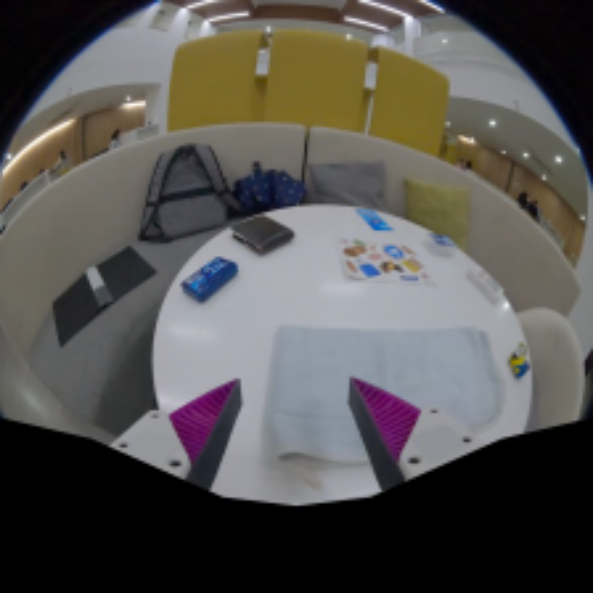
I'm trying to tell which is farther from the camera, pixel (395, 348) or pixel (454, 260).
Pixel (454, 260).
How far back from the lens is pixel (422, 276)?
~0.461 metres.
How far is pixel (371, 104) from me, looking through this camera?
~0.939 metres.
How far is pixel (379, 133) from where the picture was taken?
~1.101 metres.
How much distance separates the camera from pixel (271, 401)?
~0.254 metres.
Camera-to-pixel (432, 250) range?
~0.538 metres.
Next, the distance between pixel (379, 133) and pixel (271, 401).
~1.511 metres.
Straight-line distance, pixel (422, 276) to pixel (454, 260)?
~0.187 metres.
